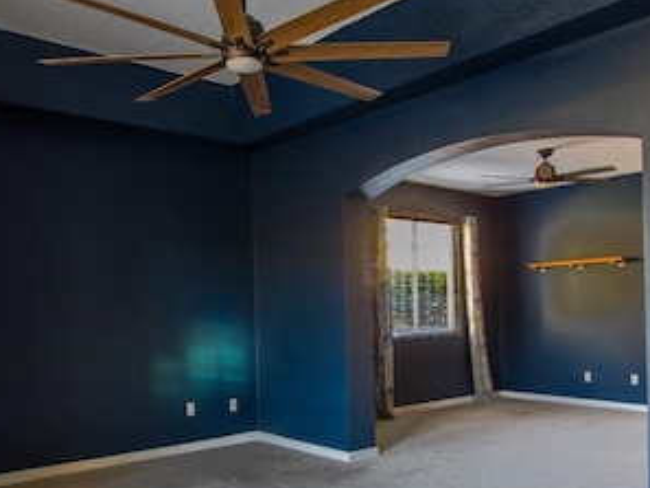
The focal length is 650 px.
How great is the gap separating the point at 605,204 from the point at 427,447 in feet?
13.9

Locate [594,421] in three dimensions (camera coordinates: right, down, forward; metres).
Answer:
(2.85, 1.89, 6.70)

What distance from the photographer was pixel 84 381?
501cm

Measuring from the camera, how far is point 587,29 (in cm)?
357

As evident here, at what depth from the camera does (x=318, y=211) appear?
5534 millimetres

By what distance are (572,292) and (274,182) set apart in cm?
446

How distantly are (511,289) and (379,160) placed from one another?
15.4ft

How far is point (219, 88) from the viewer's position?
5639 mm

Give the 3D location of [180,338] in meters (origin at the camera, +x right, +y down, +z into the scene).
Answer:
(-1.25, 0.83, 5.56)

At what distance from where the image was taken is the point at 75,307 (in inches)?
199

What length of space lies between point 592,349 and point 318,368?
4.26 m

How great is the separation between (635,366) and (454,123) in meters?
4.77

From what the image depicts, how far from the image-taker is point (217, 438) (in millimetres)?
5669

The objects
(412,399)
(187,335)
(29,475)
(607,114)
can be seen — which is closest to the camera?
(607,114)

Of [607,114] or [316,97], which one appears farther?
[316,97]

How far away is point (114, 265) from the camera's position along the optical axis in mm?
5306

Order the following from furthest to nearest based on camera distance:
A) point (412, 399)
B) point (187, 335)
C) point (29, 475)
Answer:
point (412, 399) > point (187, 335) > point (29, 475)

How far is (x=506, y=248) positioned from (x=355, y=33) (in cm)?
541

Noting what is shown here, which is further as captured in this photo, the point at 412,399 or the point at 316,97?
the point at 412,399

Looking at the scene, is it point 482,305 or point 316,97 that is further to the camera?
point 482,305

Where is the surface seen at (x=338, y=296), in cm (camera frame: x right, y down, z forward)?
(11, 45, 531)

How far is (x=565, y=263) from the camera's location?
8.27m

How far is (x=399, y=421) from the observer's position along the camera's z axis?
22.5ft
